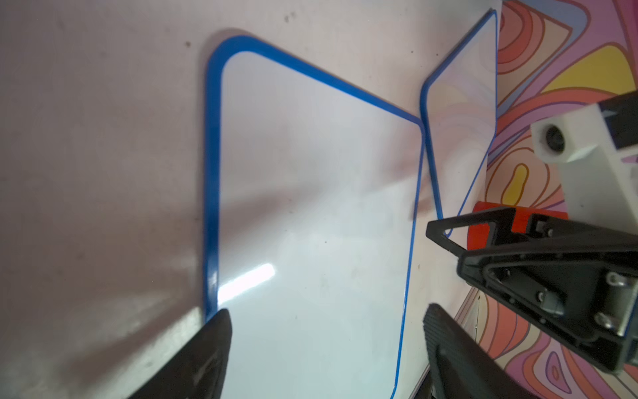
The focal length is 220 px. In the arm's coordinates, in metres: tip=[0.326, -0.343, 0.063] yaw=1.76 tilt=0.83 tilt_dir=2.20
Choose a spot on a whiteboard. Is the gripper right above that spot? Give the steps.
Whiteboard: pixel (315, 153)
Spot straight below the gripper: (267, 284)
Error right in the image ~ 0.034 m
Error up in the image ~ 0.069 m
Image right, in the arm's axes = (cos(yaw), sin(yaw)) = (cos(1.76), sin(1.76)) = (-0.188, 0.982)
Image up, in the arm's axes = (-sin(yaw), cos(yaw)) = (-0.982, -0.188)
Move = error right * image right + error up * image up = 0.034 * (-0.188, 0.982) + 0.069 * (-0.982, -0.188) = (-0.074, 0.020) m
New position = tip + move = (0.326, -0.343) + (-0.074, 0.020) = (0.252, -0.323) m
Length of the move = sqrt((-0.074)**2 + 0.020**2) = 0.077 m
Lined up (within 0.02 m)? 0.077 >= 0.02, so no
